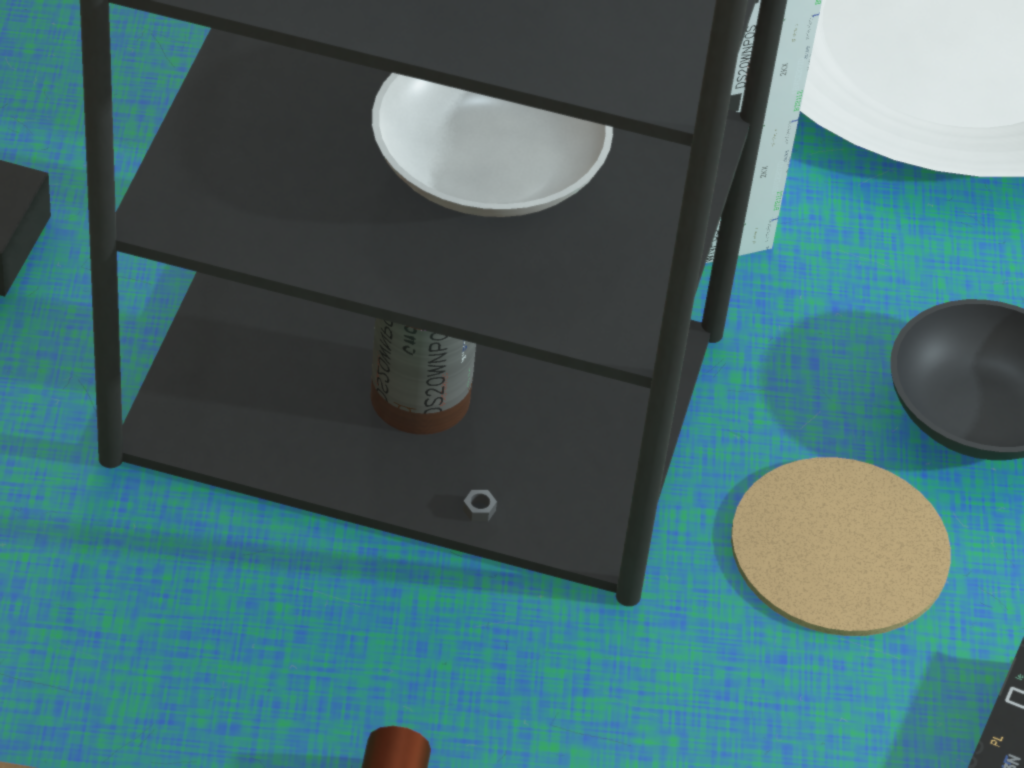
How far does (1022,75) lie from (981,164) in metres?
0.089

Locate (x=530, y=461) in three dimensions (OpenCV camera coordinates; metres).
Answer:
(0.008, 0.035, 1.381)

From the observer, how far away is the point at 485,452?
1383mm

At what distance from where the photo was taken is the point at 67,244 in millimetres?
1457

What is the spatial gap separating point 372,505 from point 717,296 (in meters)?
0.196

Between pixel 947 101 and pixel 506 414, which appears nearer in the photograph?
pixel 506 414

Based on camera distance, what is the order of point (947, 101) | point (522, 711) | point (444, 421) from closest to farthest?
point (522, 711), point (444, 421), point (947, 101)

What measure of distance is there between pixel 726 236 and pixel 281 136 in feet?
0.714

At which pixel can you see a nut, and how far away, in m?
(482, 499), 1.361 m

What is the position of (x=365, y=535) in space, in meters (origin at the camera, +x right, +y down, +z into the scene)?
(-0.065, 0.068, 1.354)

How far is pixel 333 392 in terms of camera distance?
139.9 centimetres

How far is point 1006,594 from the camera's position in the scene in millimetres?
1360

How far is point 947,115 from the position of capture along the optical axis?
1.557 meters

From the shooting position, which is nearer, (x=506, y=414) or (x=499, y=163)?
(x=499, y=163)

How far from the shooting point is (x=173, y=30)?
1561 millimetres

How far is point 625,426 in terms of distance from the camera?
1.399 meters

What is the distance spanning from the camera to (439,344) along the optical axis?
4.400ft

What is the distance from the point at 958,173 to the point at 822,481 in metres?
0.205
